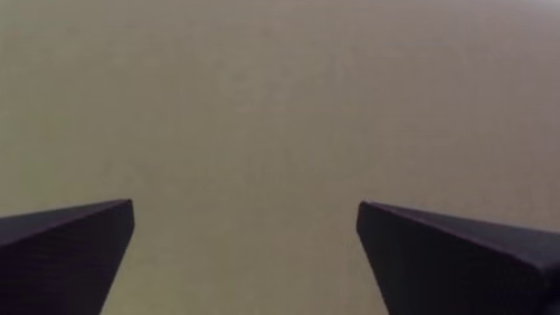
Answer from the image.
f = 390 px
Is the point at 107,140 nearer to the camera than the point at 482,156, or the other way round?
the point at 107,140
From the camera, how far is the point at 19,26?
12.4 inches
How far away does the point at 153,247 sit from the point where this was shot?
10.6 inches
